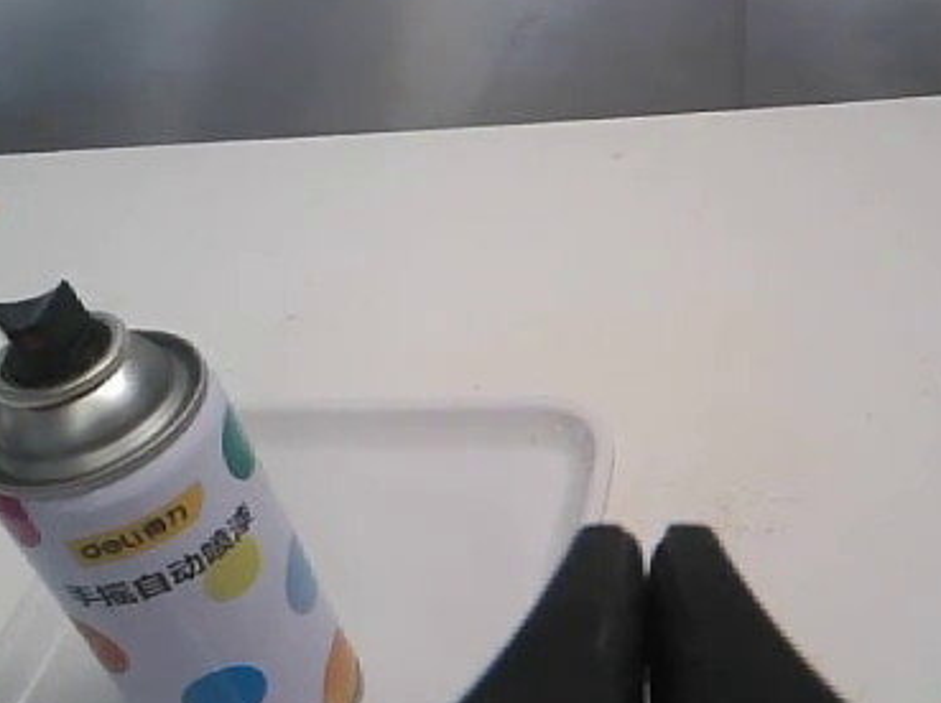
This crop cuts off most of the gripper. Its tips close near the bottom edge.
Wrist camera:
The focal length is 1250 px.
- How far must the arm move sideways so the gripper is aligned with the can?
a) 0.121 m to the right
b) 0.121 m to the left
- b)
- Distance from the jaw tips to the can along the approach axis?
a) 0.168 m
b) 0.070 m
c) 0.109 m
- a)
